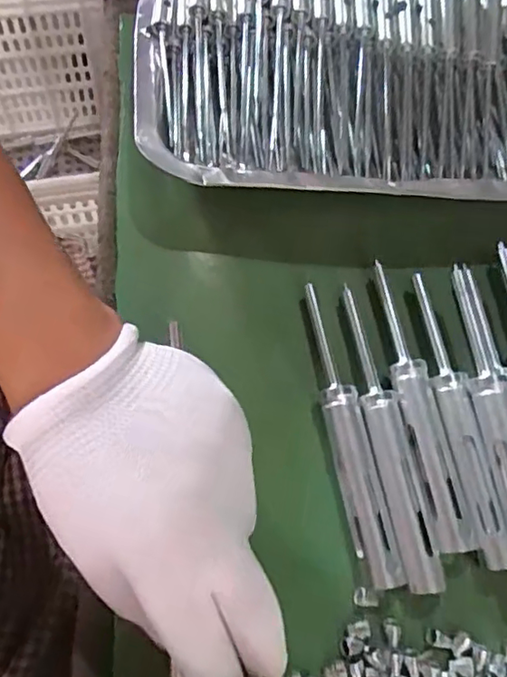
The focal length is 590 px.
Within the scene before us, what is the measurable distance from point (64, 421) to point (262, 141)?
8.56 inches

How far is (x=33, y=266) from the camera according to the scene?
0.248 metres

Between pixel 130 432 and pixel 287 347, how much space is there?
0.440 feet

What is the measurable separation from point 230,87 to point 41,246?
17.2 cm

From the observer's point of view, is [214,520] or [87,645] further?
[87,645]

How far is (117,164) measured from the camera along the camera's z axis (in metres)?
0.346

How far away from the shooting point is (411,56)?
35.2 cm

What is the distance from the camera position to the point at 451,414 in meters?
0.299

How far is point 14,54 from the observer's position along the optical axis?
859mm

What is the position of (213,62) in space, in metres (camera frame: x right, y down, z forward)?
(-0.026, -0.174, 0.355)

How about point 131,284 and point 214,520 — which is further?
point 131,284

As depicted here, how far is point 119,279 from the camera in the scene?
0.322m

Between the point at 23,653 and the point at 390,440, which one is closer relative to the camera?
the point at 390,440

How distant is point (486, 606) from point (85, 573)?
0.179m

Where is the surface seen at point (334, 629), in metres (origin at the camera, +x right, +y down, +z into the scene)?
(0.034, 0.126, 0.275)

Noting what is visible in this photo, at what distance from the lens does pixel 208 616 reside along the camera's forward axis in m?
0.215

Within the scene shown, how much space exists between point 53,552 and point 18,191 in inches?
11.20

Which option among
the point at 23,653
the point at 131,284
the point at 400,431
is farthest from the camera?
the point at 23,653

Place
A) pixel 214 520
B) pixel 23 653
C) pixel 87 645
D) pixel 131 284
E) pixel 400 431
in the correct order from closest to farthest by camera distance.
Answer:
1. pixel 214 520
2. pixel 87 645
3. pixel 400 431
4. pixel 131 284
5. pixel 23 653

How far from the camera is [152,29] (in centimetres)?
34.5

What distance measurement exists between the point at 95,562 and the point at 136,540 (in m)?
0.024

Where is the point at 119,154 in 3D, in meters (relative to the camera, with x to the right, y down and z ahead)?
(-0.083, -0.114, 0.347)

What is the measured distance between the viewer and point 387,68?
0.362m
